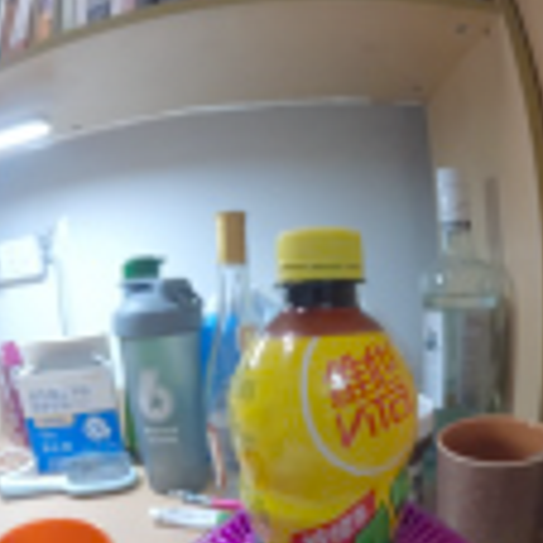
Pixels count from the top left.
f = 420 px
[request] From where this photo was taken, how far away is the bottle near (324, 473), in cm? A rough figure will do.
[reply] 9 centimeters.
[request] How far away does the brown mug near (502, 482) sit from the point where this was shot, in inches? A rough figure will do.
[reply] Its depth is about 8 inches.
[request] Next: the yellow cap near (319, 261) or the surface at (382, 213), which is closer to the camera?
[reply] Going with the yellow cap near (319, 261).
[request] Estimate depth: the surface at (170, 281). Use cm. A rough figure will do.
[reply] 41 centimeters, roughly.
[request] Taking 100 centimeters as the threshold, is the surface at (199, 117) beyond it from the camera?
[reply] No.
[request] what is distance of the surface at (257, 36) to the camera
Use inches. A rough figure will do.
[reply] The depth is 15 inches.
